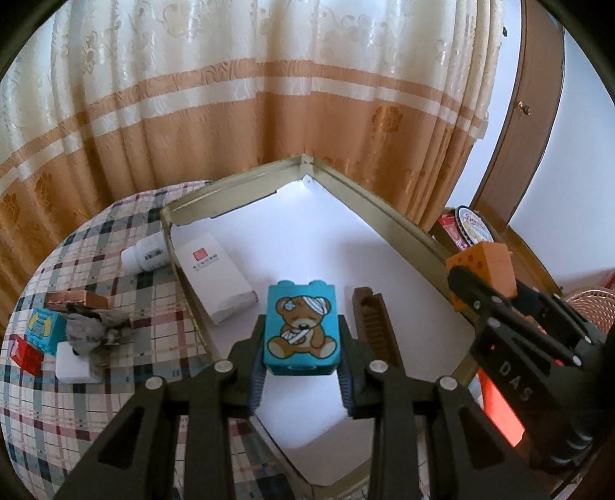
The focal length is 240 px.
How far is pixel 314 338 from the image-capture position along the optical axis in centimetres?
9.3

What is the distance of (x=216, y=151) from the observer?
0.336m

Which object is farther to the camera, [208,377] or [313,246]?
[313,246]

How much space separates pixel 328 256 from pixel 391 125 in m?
0.472

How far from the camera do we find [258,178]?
26.8 centimetres

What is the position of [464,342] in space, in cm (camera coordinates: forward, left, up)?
(16.4, -14.6, -7.1)

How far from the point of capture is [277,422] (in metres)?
0.136

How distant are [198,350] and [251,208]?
0.573 ft

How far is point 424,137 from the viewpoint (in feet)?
1.423

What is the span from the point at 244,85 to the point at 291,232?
227 millimetres

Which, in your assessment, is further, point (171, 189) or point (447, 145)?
point (447, 145)

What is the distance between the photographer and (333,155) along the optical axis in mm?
495

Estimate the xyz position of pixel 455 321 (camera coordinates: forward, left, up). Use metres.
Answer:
(0.178, -0.142, -0.054)

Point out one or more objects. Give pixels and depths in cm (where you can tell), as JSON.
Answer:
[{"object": "red block", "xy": [25, 352]}, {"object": "blue box", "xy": [42, 329]}, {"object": "white bottle", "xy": [144, 256], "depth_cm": 19.7}, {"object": "plaid cloth", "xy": [127, 385], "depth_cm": 13.8}, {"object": "white block", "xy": [75, 362]}, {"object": "white box", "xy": [215, 277], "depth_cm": 17.7}]

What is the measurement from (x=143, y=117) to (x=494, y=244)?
0.444 metres

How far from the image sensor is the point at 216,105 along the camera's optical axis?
27.8 centimetres

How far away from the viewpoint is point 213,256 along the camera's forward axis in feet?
0.620

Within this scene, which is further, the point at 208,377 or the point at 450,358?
the point at 450,358
